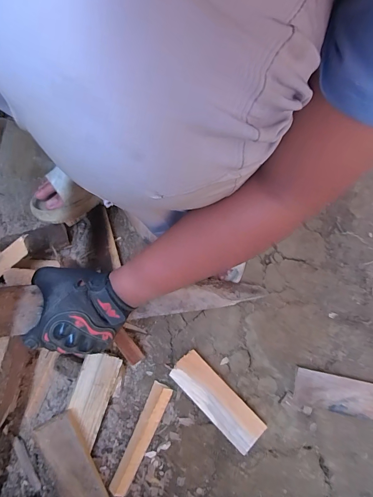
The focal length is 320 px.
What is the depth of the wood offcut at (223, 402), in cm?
53.7
